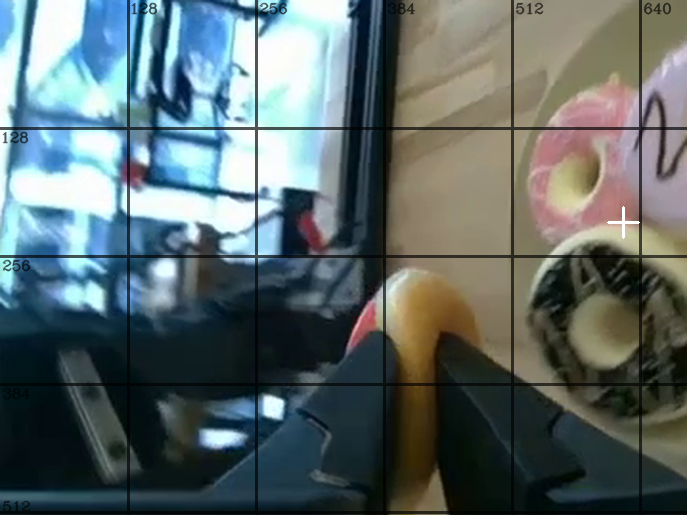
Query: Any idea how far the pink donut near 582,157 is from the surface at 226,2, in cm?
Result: 442.3
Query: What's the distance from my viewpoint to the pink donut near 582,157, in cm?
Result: 29.3
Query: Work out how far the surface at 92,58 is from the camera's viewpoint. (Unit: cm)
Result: 399.0
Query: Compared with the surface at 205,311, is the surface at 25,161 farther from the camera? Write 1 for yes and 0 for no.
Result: 1
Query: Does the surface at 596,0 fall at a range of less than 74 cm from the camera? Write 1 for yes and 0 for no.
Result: 1
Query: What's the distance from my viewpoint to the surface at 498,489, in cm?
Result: 7.1
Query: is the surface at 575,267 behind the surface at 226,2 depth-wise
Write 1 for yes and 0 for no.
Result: 0
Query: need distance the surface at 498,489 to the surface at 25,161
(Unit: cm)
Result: 425.0
